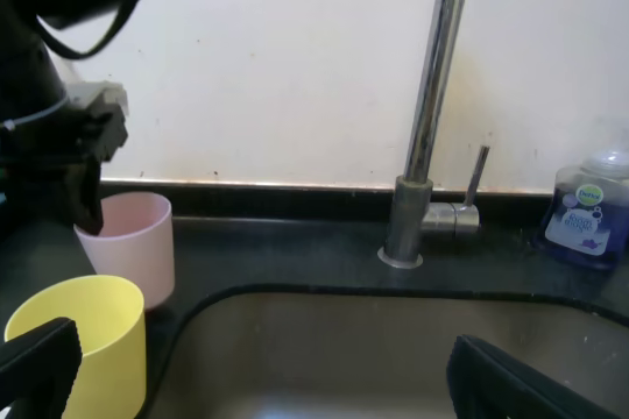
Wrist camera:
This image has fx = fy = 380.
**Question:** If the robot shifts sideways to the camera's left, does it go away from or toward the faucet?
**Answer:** away from

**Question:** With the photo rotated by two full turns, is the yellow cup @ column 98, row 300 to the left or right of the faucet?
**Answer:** left

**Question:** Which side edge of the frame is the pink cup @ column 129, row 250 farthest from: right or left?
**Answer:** right

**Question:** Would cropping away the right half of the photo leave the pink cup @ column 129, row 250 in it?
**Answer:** yes

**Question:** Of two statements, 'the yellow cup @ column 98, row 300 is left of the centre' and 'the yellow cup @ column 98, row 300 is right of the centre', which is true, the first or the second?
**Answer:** the first

